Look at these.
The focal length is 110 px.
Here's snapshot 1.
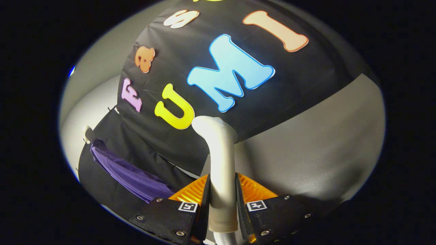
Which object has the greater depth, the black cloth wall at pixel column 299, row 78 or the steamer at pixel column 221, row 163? The black cloth wall
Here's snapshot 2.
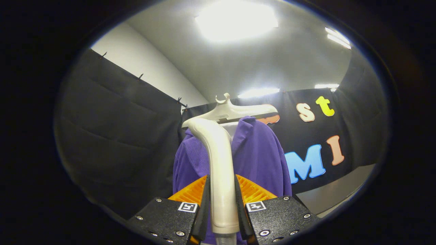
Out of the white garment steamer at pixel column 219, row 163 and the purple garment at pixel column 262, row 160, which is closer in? The white garment steamer
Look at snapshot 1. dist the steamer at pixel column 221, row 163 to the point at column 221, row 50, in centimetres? Approximately 50.3 centimeters
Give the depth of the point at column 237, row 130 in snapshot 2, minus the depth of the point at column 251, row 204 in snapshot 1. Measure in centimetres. 24.9 centimeters
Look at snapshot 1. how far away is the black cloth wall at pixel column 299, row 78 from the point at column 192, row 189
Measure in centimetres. Approximately 55.0 centimeters
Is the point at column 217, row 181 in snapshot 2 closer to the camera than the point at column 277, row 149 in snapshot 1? Yep
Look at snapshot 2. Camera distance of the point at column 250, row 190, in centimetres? Approximately 9.4 centimeters
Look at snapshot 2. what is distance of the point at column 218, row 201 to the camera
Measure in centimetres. Approximately 9.1 centimeters
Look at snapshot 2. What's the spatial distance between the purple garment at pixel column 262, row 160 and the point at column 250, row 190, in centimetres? Approximately 18.5 centimeters
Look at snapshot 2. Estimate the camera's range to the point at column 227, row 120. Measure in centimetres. Approximately 38.0 centimeters
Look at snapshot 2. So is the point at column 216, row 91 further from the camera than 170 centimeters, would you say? Yep
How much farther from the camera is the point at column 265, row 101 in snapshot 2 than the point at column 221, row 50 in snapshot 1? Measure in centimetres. 66.6 centimeters
